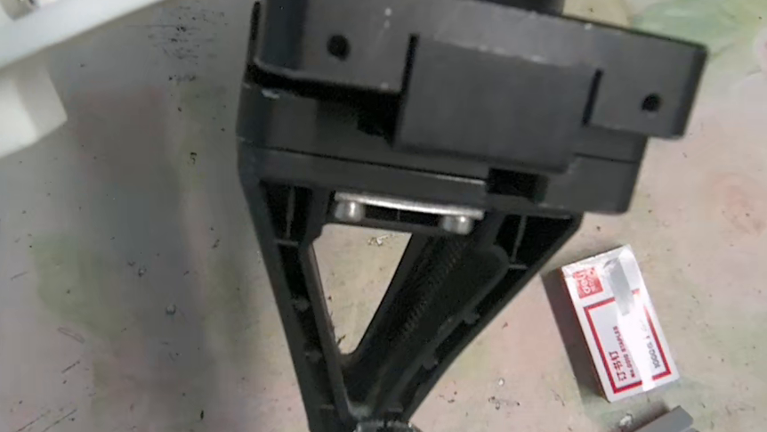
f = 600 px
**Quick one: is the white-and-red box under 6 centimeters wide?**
Yep

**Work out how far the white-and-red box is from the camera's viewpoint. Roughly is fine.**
Depth: 24 centimeters.

